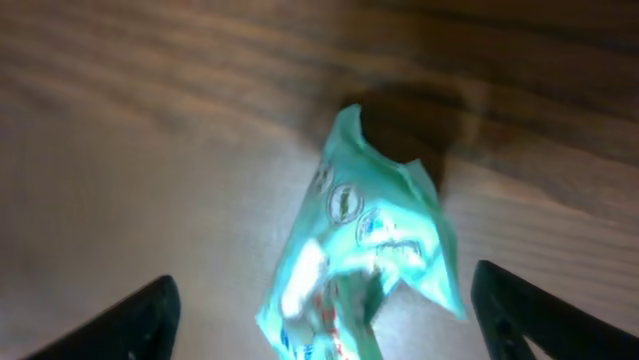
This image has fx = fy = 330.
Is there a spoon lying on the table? No
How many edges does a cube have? Twelve
Distance of the teal packet at [369, 240] from the lens in mm? about 98 millimeters
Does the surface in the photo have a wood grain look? Yes, it does
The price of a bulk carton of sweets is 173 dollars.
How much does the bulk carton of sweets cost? 173 dollars
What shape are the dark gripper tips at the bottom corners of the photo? Rounded at the ends
